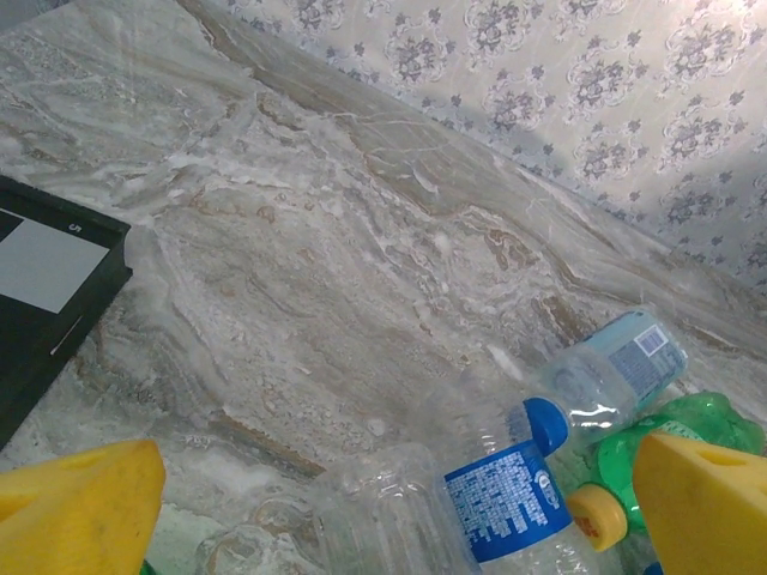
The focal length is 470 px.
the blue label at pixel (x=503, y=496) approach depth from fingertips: 8.6 cm
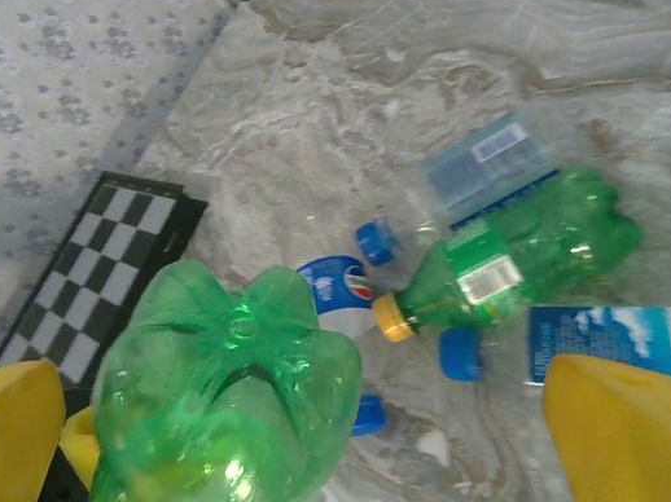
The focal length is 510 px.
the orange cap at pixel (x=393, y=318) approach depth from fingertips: 18.7 cm
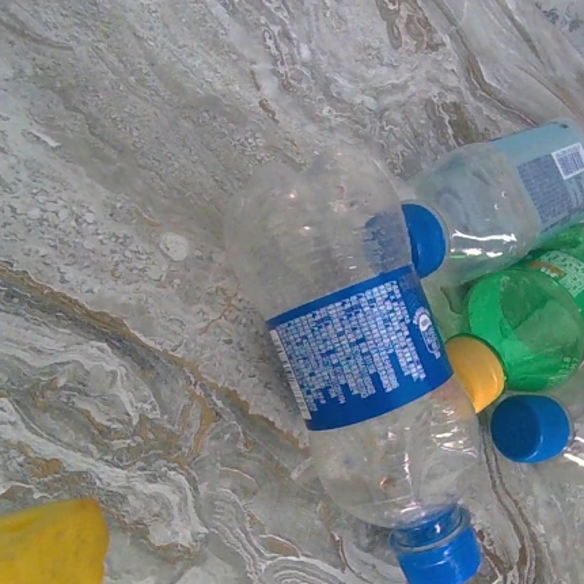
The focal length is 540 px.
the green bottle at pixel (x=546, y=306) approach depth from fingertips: 14.3 cm
